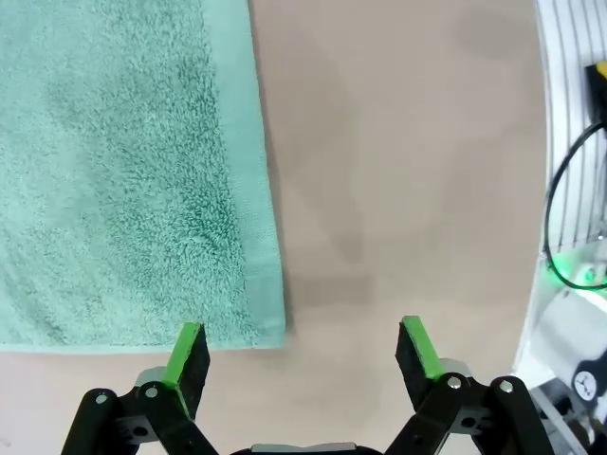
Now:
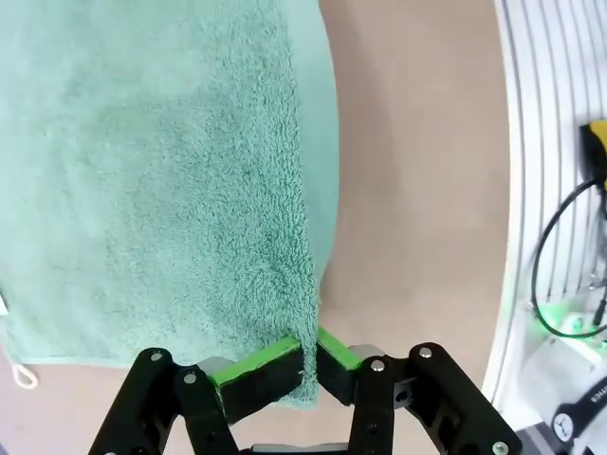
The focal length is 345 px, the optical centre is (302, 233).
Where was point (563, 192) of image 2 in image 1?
[572, 137]
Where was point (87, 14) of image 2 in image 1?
out of view
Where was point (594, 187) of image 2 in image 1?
[601, 130]
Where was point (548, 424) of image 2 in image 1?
[567, 382]
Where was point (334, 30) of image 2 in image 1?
out of view
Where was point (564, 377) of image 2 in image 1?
[583, 332]
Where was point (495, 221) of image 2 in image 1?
[535, 160]
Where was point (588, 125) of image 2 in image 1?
[594, 66]
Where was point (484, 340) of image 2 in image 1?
[521, 299]
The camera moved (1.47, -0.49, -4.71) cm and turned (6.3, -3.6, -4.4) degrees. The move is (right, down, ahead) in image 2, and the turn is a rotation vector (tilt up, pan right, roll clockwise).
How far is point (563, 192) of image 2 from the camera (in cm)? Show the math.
In image 1: (572, 137)
Lens distortion: too large to triangulate
Depth ≈ 32.5 cm
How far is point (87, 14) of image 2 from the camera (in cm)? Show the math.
In image 1: out of view, so can't triangulate
Depth ≈ 14.6 cm
